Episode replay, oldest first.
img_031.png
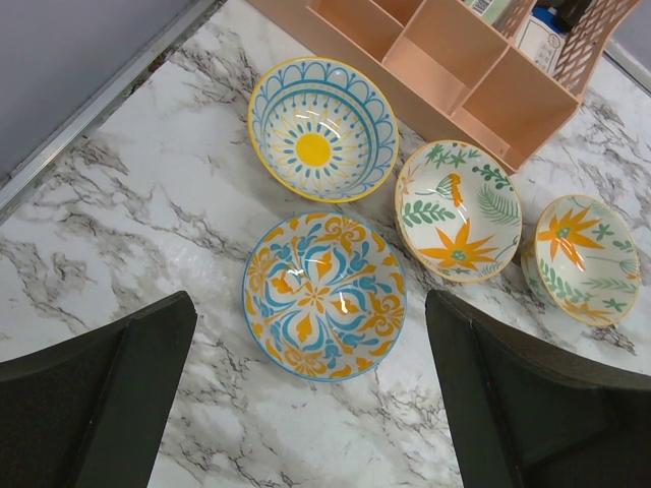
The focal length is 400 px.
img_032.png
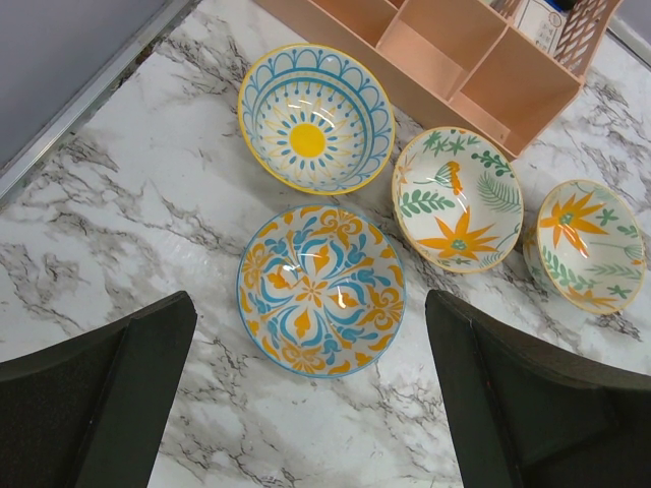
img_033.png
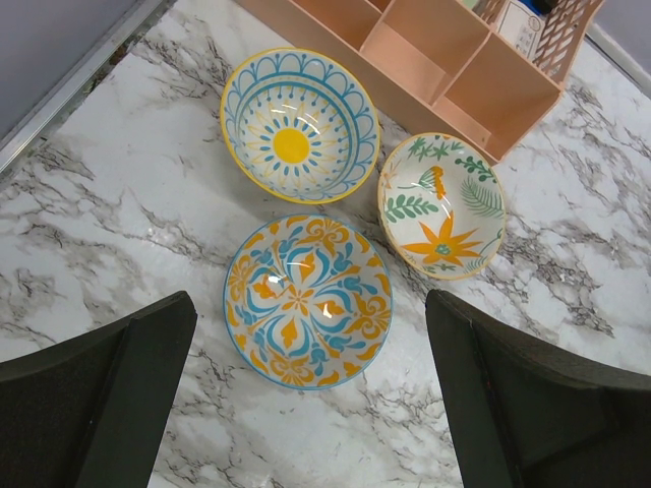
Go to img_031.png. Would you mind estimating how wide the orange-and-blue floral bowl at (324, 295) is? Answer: 120 millimeters.
